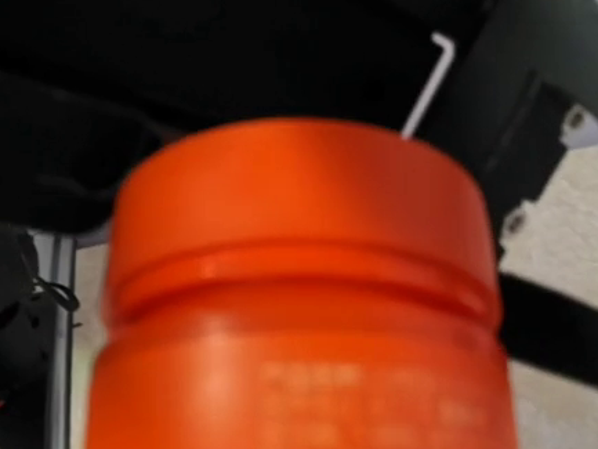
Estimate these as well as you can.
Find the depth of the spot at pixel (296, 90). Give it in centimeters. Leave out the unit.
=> 10.1
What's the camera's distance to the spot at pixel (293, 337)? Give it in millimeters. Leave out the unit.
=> 61
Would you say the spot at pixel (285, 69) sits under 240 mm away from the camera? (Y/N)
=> Y
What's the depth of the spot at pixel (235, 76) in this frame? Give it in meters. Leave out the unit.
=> 0.095
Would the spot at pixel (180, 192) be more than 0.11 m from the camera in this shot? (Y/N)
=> N
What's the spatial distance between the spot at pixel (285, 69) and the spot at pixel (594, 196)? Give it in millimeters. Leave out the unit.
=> 642
